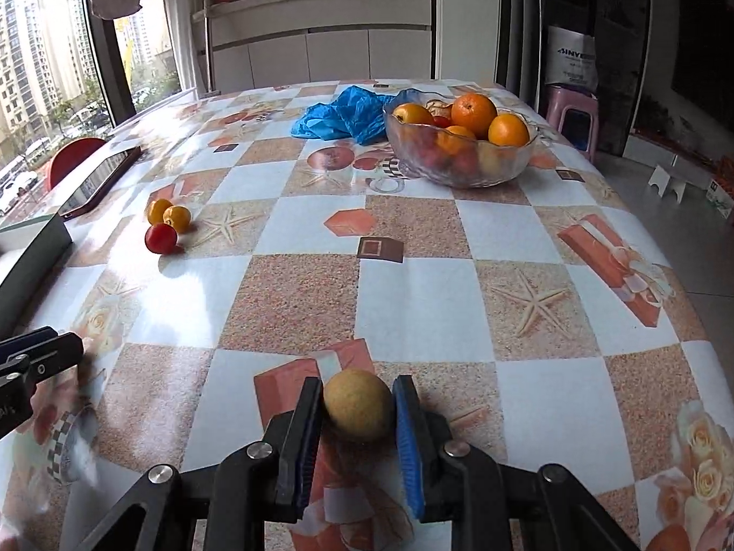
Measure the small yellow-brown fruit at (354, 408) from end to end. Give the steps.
Real size ~ 2.3 cm
Edge pixels: (334, 424), (387, 386)
Size in pixels = sqrt((387 - 334)**2 + (424 - 386)**2) = 65 px
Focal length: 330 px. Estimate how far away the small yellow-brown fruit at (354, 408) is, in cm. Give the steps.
Distance from the camera = focal length * real size / size in pixels = 330 * 2.3 / 65 = 11.7 cm
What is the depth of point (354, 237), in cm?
19.5
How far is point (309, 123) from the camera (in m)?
0.303
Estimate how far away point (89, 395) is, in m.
0.129
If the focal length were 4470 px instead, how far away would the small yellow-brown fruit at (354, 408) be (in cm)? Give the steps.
Distance from the camera = focal length * real size / size in pixels = 4470 * 2.3 / 65 = 158.2 cm
